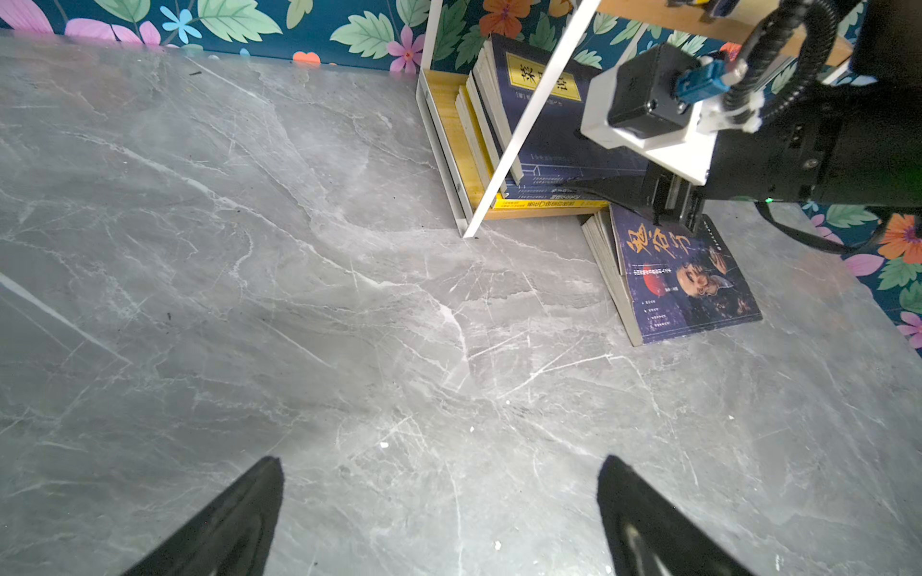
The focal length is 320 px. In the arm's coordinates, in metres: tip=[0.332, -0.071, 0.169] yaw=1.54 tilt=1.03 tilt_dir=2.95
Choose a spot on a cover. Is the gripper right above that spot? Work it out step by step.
Cover: pixel (686, 282)
Where the gripper would land: (381, 491)
Error right in the picture ≈ 0.341 m
Error up in the picture ≈ 0.199 m
Picture right, in the arm's axes = (cos(yaw), sin(yaw)) = (cos(1.54), sin(1.54)) = (0.031, 1.000)
Picture up, in the arm's axes = (-sin(yaw), cos(yaw)) = (-1.000, 0.031)
Move = error right · picture right + error up · picture up = 0.341 · (0.031, 1.000) + 0.199 · (-1.000, 0.031) = (-0.188, 0.347) m
Target = tip + move = (0.332, -0.071) + (-0.188, 0.347) = (0.144, 0.276) m
Distance to move = √((-0.188)² + 0.347²) = 0.395 m
Lined up (within 0.02 m)? 0.395 ≥ 0.02, so no
